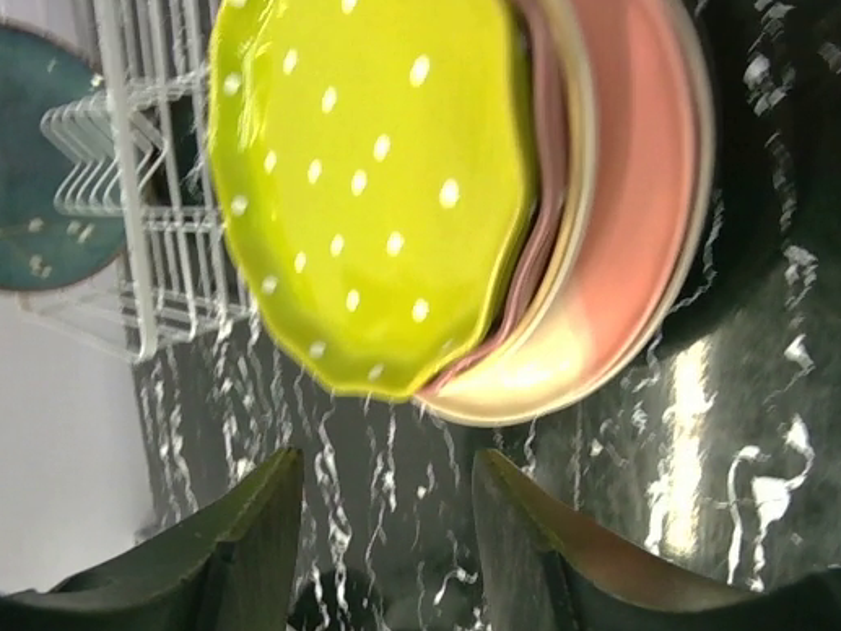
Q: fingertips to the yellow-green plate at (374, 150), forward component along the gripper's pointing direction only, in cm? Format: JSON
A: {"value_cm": 14.8}
